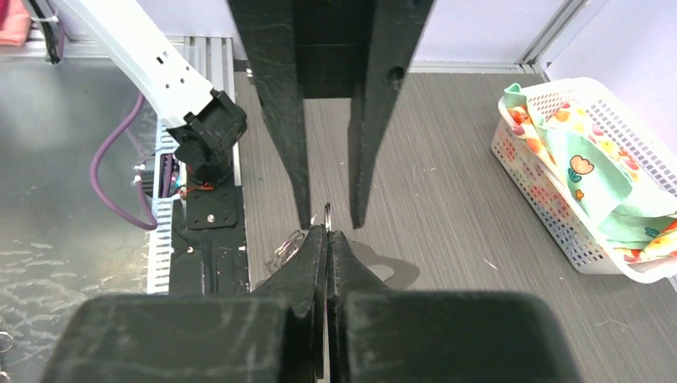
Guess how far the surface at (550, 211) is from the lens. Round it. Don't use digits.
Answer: Twenty-two inches.
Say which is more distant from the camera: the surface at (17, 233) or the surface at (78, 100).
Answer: The surface at (78, 100).
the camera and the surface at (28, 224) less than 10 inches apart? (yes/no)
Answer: No.
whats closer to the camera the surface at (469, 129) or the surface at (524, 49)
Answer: The surface at (469, 129).
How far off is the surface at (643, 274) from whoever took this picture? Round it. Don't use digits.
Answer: Eighteen inches.
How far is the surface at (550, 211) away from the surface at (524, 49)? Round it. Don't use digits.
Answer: Nineteen inches.
